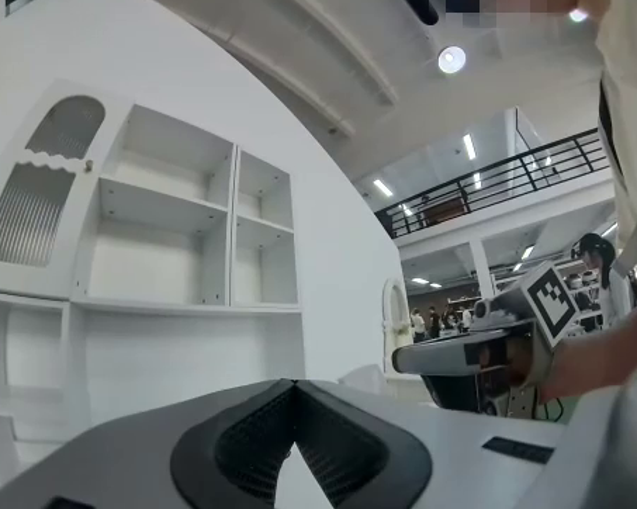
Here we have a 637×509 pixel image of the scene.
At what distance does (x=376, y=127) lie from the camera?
5.03 m

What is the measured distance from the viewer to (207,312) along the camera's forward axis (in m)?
0.57

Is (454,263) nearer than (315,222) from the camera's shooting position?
No

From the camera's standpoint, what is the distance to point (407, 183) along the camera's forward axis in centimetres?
531.0

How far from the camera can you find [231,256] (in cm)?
62.4

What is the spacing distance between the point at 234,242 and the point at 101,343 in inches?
21.70

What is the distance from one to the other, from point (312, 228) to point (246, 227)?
671 millimetres

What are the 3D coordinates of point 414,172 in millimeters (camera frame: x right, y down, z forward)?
(2486, -2141, 5204)

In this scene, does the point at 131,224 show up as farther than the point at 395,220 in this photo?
No

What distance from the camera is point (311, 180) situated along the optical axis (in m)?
1.57

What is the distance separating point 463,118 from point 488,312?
625.6 centimetres

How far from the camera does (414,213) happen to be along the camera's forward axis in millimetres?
4757

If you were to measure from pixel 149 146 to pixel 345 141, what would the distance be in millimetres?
5564

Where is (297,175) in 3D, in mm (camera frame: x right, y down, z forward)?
(-142, -565, 1458)

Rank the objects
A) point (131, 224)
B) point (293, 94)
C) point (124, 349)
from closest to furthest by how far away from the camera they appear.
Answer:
1. point (124, 349)
2. point (131, 224)
3. point (293, 94)

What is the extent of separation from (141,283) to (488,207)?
487.3cm

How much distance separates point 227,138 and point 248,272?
0.58 meters

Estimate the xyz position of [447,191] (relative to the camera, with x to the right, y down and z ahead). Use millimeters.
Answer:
(3008, -1478, 4558)

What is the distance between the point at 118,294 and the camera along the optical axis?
0.51 meters

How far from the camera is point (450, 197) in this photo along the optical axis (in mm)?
4403

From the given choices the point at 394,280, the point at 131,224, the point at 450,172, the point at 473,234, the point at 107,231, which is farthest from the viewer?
the point at 450,172

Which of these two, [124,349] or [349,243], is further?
[349,243]

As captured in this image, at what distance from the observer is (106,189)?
1.364ft
